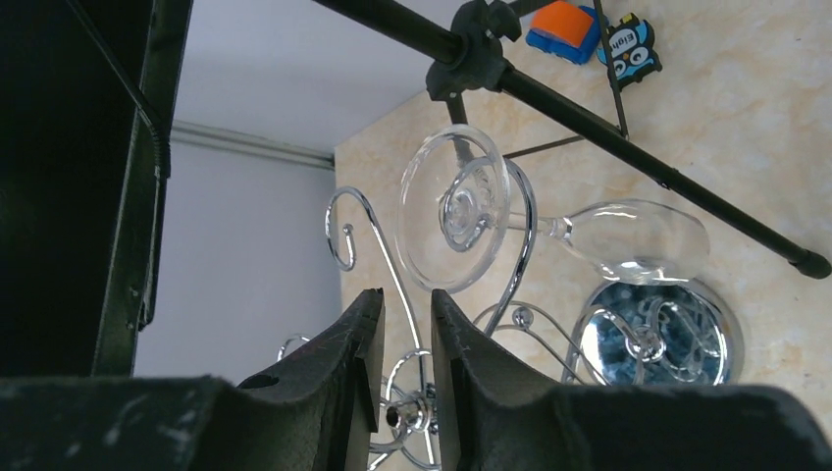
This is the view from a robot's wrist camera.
**How far should the hand move laterally to line up with the orange-and-blue toy at pixel x=564, y=33?**
16.5 cm right

**would 15 cm of forward travel leave the gripper short of the orange-and-blue toy at pixel x=564, y=33**
yes

